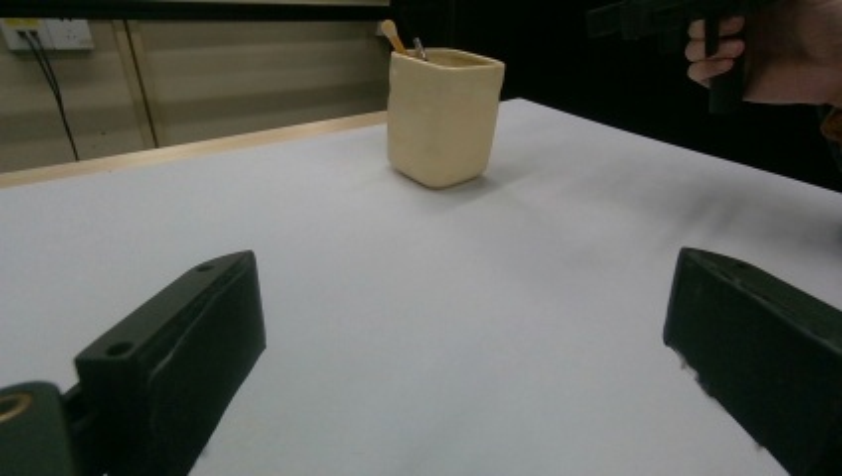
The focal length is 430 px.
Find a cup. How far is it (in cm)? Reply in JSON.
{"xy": [443, 119], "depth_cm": 36.0}
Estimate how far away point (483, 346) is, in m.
0.240
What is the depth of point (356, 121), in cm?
61.4
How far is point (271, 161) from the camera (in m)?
0.425
